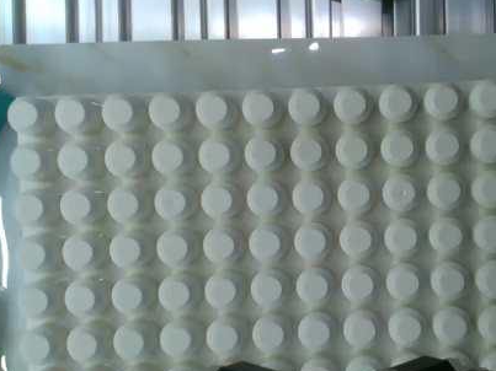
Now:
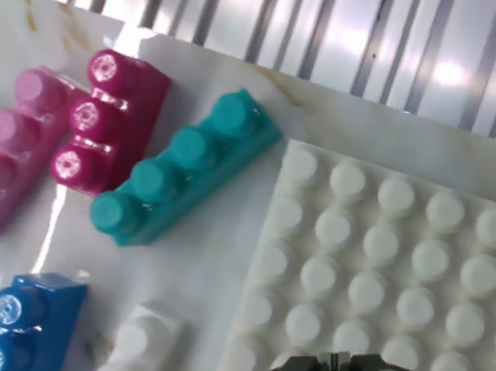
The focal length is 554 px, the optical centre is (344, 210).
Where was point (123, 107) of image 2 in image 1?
out of view
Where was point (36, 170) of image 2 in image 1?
out of view
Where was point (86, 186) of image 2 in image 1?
out of view
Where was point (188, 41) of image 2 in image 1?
out of view
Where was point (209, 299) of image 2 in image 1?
[8, 266]
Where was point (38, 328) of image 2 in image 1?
out of view
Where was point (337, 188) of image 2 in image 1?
[62, 124]
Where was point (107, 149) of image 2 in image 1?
out of view
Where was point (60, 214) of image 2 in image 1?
out of view
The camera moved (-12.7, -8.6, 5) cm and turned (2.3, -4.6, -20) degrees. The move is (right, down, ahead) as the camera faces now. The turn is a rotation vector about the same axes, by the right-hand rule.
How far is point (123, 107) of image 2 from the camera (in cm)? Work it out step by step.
Same point in image 1: out of view, so can't triangulate
Depth by eye ≈ 35.9 cm
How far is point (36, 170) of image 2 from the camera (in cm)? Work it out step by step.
Same point in image 1: out of view, so can't triangulate
Depth by eye ≈ 39.2 cm
